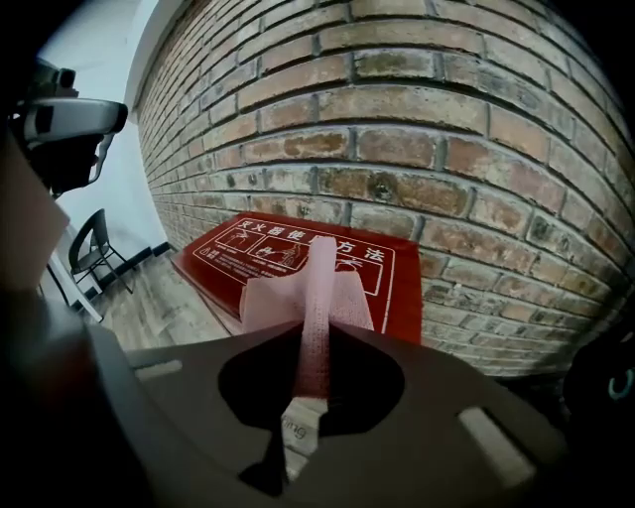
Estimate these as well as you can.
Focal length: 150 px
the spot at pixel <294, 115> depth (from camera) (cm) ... 19.7
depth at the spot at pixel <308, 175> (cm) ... 24.4
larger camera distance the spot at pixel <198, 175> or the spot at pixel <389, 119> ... spot at pixel <198, 175>
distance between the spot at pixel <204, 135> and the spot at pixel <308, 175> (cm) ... 35.9
